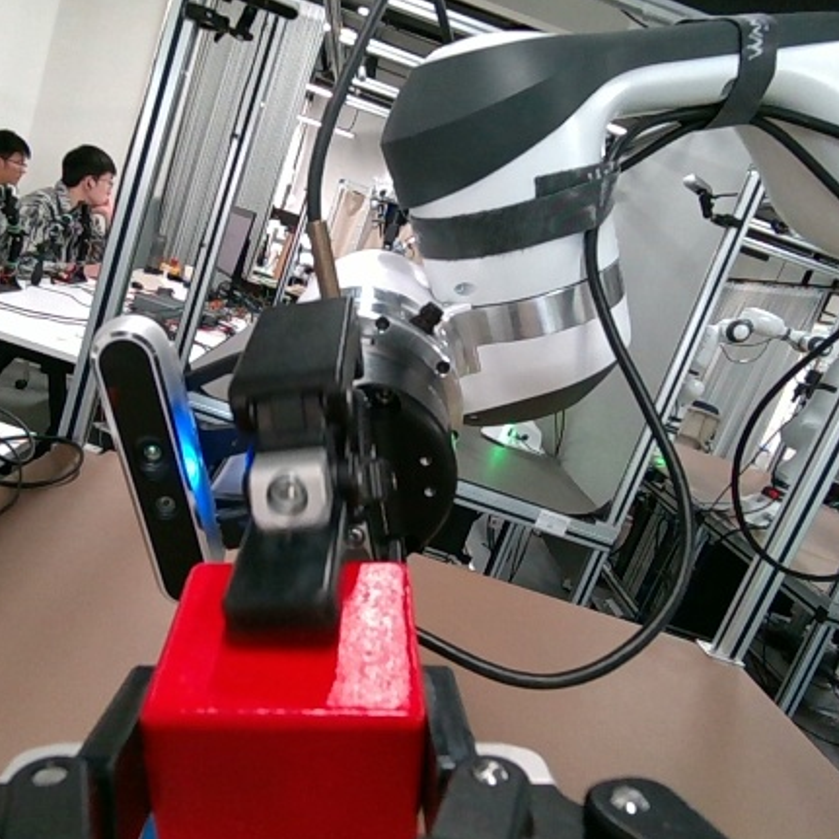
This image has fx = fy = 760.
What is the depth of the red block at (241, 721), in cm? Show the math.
True size ≈ 4.7 cm
Edges: (143, 721), (423, 721)
Size in pixels = 423 - 143 = 280 px
Depth = focal length * true size / size in pixels = 760 * 4.7 / 280 = 12.8 cm
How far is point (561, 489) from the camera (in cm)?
217.3
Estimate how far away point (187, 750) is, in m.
0.127
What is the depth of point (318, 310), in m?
0.192
